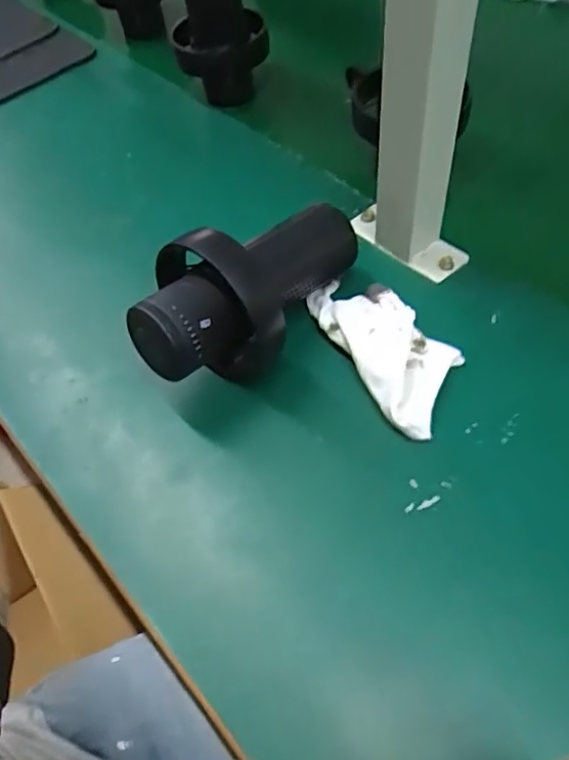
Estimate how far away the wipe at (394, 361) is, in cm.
41.4
